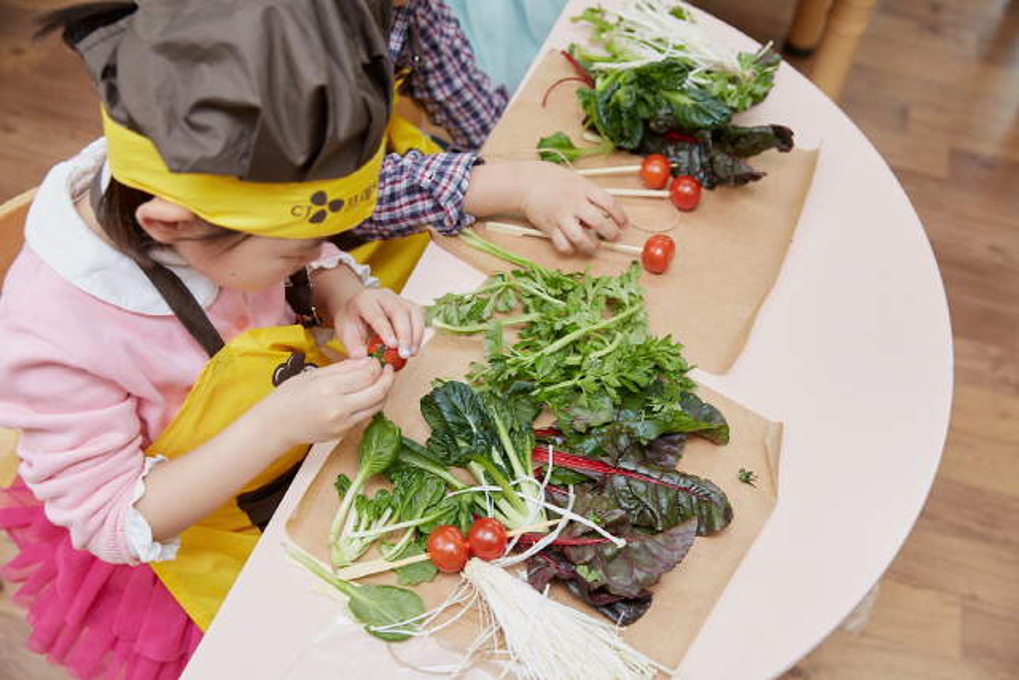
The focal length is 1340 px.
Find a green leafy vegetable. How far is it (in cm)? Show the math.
Position in the image: (366, 465)
Endpoints: (333, 564), (387, 419)
Size in the image = √((387 − 333)² + (564 − 419)²) = 155 px
Physical size ≈ 10.7 cm
Distance = focal length × physical size ÷ size in the image = 1340 × 10.7 ÷ 155 = 92.5 cm
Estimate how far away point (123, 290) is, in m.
0.918
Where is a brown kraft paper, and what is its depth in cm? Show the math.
Position in the image: (674, 585)
Endpoints: (320, 470), (755, 532)
Size in the image = √((755 − 320)² + (532 − 470)²) = 439 px
Physical size ≈ 30.6 cm
Distance = focal length × physical size ÷ size in the image = 1340 × 30.6 ÷ 439 = 93.4 cm
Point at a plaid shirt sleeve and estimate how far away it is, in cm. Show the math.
Position in the image: (421, 195)
Endpoints: (354, 231), (481, 161)
Size in the image = √((481 − 354)² + (231 − 161)²) = 145 px
Physical size ≈ 12.1 cm
Distance = focal length × physical size ÷ size in the image = 1340 × 12.1 ÷ 145 = 111.8 cm
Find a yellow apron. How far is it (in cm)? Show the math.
Position in the image: (236, 397)
Endpoints: (174, 593), (403, 120)
Size in the image = √((403 − 174)² + (593 − 120)²) = 526 px
Physical size ≈ 40.1 cm
Distance = focal length × physical size ÷ size in the image = 1340 × 40.1 ÷ 526 = 102.2 cm
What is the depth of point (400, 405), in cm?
98.0
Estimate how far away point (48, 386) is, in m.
0.890
